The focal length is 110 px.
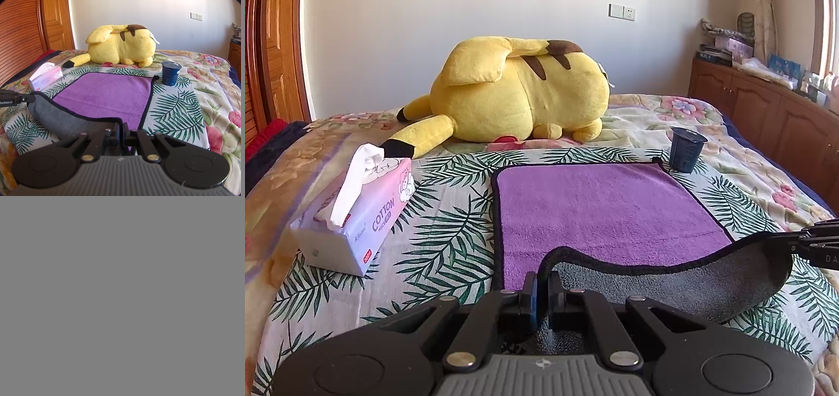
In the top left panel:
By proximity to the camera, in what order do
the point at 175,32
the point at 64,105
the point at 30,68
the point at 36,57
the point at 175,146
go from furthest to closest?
the point at 175,32 > the point at 36,57 > the point at 30,68 > the point at 64,105 > the point at 175,146

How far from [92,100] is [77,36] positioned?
1.81 m

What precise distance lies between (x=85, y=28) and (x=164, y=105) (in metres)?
1.78

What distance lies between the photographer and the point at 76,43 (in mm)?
1670

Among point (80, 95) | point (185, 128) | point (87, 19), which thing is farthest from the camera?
point (87, 19)

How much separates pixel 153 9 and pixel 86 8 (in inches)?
38.95

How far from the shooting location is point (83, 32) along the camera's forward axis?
59.19 inches

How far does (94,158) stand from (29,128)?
0.28 meters

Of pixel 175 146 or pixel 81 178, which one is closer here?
pixel 81 178

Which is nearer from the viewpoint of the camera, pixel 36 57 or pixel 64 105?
pixel 64 105

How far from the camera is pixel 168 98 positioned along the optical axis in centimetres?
28.2

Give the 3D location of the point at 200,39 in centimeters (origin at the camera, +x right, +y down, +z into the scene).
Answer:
(101.5, -76.5, 100.1)

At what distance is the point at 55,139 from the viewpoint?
0.18 m

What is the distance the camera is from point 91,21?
1.35m

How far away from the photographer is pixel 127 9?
111.1cm

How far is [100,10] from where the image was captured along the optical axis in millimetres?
1207

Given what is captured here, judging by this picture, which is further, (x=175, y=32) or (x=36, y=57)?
(x=175, y=32)

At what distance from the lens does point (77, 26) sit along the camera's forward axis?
4.791 ft

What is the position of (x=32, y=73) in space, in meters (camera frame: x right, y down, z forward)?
(-0.575, -0.164, 0.533)

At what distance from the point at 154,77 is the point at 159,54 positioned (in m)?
0.36

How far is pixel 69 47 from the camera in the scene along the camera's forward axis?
1.56 meters

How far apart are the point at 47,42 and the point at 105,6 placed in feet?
3.27

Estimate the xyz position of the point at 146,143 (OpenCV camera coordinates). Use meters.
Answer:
(0.017, 0.031, 0.072)
